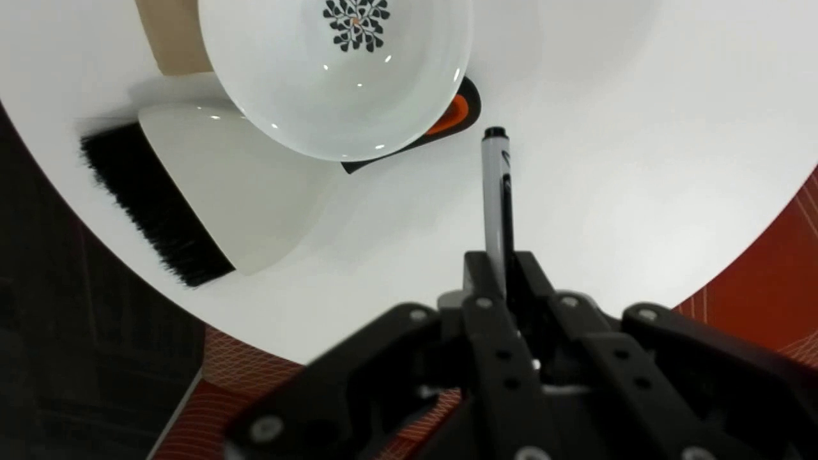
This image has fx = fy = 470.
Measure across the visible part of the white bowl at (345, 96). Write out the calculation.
Physical size ≈ 12.8 cm
Edges: (220, 80), (461, 80)
Apparent size = 461 - 220 = 241 px
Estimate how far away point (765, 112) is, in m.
0.316
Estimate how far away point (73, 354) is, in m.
1.492
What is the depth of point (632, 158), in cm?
33.9
